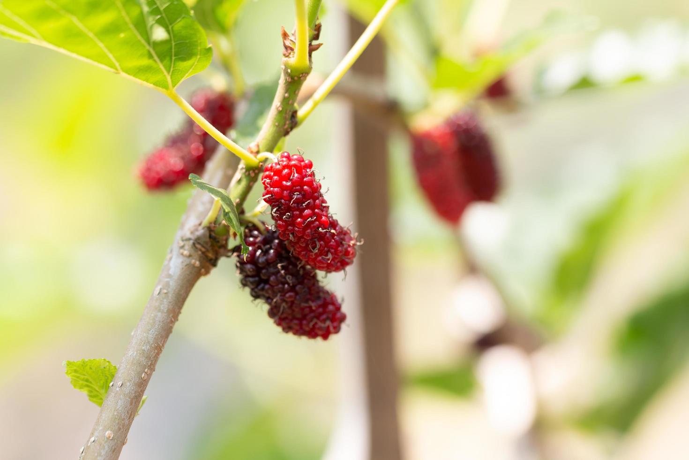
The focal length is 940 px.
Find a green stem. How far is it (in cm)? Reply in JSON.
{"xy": [213, 130], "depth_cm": 18.1}
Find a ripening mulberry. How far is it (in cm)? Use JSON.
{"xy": [305, 215], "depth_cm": 18.6}
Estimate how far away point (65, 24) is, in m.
0.17
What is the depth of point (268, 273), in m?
0.20
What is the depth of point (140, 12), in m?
0.18
